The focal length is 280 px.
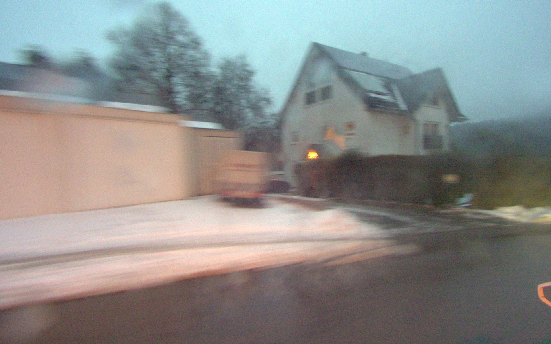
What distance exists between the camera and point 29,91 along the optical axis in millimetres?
6057

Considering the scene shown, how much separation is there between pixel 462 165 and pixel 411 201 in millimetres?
2119

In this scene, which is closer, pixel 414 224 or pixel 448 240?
pixel 414 224

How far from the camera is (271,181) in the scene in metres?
8.21

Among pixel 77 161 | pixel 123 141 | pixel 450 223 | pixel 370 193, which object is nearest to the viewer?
pixel 77 161

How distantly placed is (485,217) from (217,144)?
9120mm

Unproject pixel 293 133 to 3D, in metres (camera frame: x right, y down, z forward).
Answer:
(1.42, -3.48, 25.10)

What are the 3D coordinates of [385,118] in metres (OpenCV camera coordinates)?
(7.29, -3.64, 19.12)

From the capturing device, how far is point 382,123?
61.8 ft

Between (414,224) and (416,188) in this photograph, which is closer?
(414,224)

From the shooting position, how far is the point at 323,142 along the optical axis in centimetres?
2151

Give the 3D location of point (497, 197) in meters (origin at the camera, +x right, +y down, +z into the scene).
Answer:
(8.29, 0.84, 10.67)

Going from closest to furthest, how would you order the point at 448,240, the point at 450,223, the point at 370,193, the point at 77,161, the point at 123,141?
the point at 77,161
the point at 123,141
the point at 450,223
the point at 448,240
the point at 370,193

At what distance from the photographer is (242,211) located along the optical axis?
24.7ft

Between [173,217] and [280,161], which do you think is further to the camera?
[280,161]

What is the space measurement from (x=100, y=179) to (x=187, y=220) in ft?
8.17

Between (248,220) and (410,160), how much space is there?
7253 mm

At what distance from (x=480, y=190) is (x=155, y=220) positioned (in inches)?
428

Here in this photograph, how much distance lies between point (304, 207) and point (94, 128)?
5.67 metres

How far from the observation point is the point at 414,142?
63.1ft

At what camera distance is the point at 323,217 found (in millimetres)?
6789

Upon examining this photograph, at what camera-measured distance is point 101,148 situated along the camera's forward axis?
22.4 ft

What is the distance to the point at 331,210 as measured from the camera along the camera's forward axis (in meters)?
6.93
